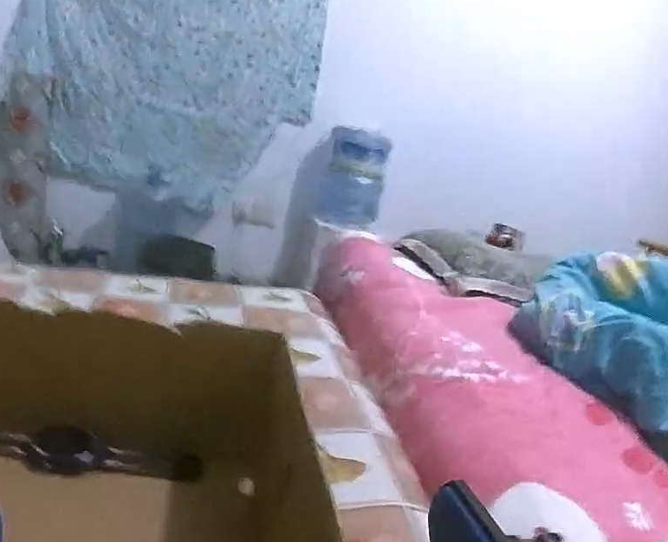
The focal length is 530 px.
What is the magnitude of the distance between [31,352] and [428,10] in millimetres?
2222

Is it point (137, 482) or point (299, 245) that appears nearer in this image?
point (137, 482)

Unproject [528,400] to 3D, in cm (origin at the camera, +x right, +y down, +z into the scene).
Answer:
(22.0, 13.3, 55.3)

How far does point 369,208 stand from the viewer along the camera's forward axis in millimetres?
2118

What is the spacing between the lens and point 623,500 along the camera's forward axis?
0.405 meters

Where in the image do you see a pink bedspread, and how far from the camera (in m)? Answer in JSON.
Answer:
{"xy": [521, 432], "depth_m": 0.472}

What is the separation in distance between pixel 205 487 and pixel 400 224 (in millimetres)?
2043

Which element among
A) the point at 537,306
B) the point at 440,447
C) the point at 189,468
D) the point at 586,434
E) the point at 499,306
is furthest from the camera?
the point at 499,306

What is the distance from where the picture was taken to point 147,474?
0.338 meters

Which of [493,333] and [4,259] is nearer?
[493,333]

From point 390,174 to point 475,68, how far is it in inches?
24.72

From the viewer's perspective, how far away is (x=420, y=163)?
226.3 cm

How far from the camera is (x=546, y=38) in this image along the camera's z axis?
2.189m

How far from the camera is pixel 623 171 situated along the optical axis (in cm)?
239.9

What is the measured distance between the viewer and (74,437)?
1.103ft

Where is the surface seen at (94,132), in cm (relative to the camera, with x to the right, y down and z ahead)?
(-96.5, -60.6, 201.7)

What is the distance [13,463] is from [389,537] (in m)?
0.267

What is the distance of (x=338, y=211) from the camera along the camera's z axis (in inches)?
83.06
